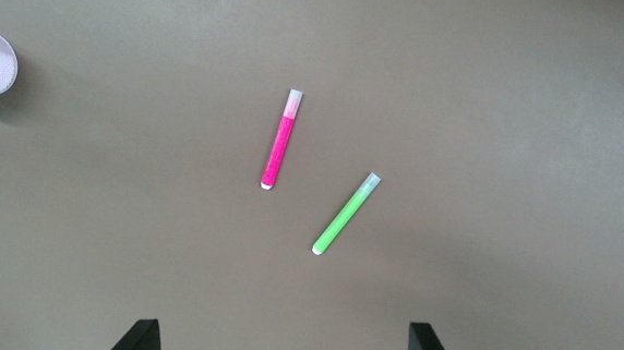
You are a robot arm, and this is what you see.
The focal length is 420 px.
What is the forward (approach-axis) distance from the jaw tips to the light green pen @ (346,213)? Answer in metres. ~0.388 metres
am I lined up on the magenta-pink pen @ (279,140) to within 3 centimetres no
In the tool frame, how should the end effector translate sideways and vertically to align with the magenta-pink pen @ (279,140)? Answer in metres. left by 0.033 metres, up by 0.066 metres
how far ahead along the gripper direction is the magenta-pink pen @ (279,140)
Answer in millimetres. ~389 millimetres
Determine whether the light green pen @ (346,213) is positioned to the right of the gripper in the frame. yes
